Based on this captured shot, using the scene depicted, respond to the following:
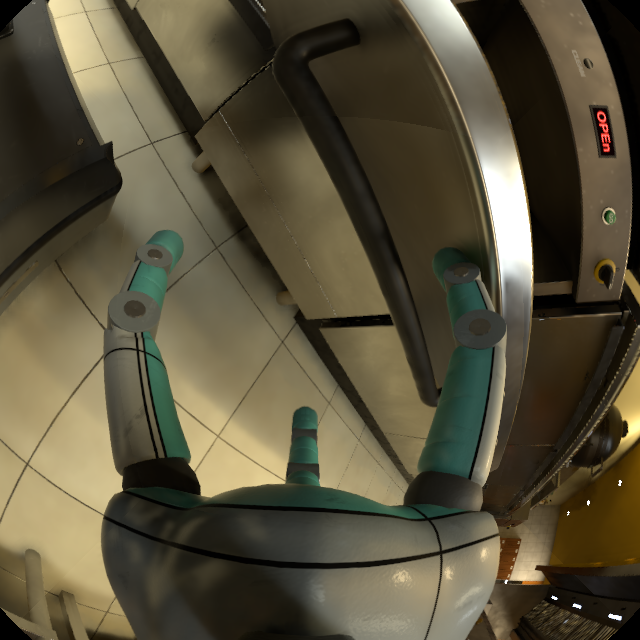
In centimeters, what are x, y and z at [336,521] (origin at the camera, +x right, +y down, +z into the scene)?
(0.2, 2.2, 2.2)

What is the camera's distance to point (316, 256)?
535 mm

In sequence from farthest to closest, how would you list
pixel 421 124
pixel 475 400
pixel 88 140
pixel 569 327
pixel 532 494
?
pixel 532 494 > pixel 569 327 > pixel 88 140 > pixel 421 124 > pixel 475 400

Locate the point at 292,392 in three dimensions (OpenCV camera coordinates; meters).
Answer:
(-0.086, 0.226, 0.784)

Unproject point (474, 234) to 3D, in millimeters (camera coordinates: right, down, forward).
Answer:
(62, -34, 87)

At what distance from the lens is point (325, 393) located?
3.010 feet

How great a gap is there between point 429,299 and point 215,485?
2.145ft

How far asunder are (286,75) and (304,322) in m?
0.73

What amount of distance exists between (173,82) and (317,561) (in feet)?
2.73

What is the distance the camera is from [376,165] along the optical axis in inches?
6.75

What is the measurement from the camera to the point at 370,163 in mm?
184

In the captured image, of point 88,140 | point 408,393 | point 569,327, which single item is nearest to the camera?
point 88,140

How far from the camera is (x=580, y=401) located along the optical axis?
1.352 ft

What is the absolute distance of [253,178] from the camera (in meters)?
0.46

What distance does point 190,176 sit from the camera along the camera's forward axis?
524 millimetres

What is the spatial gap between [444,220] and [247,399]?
648 mm

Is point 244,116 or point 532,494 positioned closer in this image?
point 244,116

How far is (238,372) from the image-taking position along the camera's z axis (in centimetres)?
63.3

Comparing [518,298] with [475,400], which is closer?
[475,400]

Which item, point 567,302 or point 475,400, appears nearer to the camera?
point 475,400

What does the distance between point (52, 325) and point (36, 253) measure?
0.597 feet

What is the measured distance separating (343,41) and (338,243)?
426 millimetres

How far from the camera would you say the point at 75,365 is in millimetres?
322
